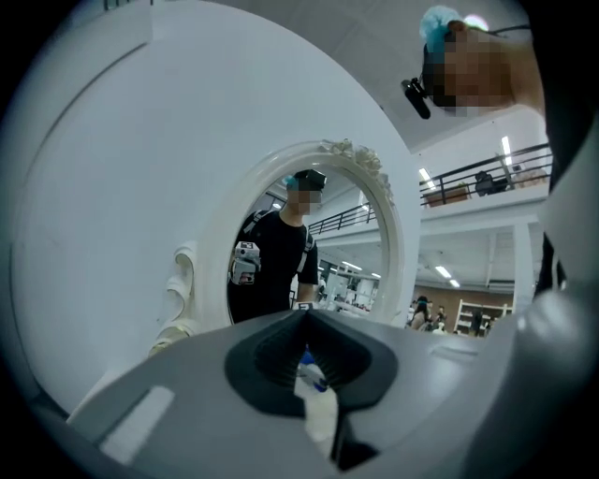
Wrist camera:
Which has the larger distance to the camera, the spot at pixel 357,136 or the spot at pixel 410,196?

spot at pixel 410,196

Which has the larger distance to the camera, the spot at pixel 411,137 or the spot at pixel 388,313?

spot at pixel 411,137

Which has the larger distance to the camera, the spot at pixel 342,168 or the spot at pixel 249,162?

spot at pixel 342,168

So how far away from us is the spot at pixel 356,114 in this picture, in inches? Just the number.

17.9

